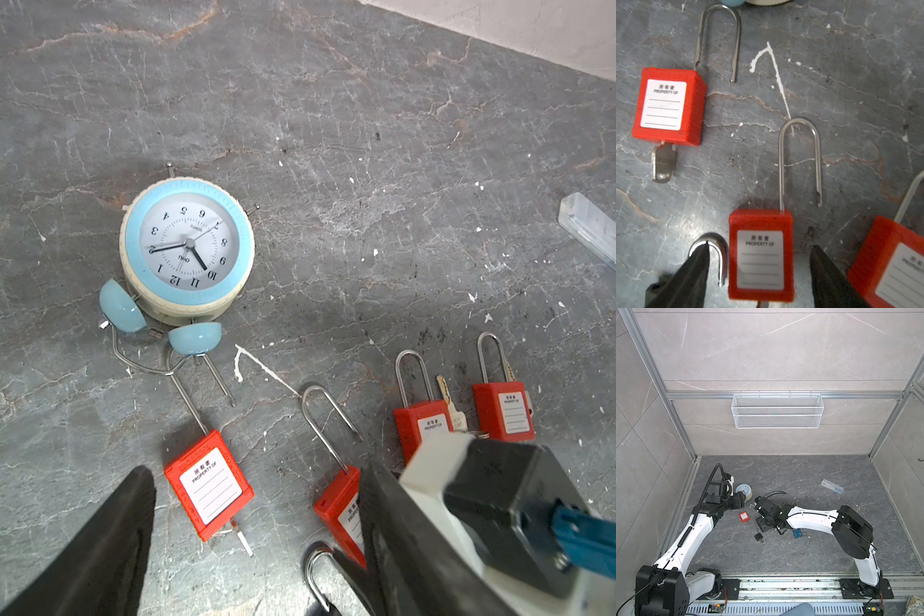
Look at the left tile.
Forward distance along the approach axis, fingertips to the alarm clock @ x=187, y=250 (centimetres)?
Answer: 14.1cm
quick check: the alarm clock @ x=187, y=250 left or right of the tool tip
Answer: left
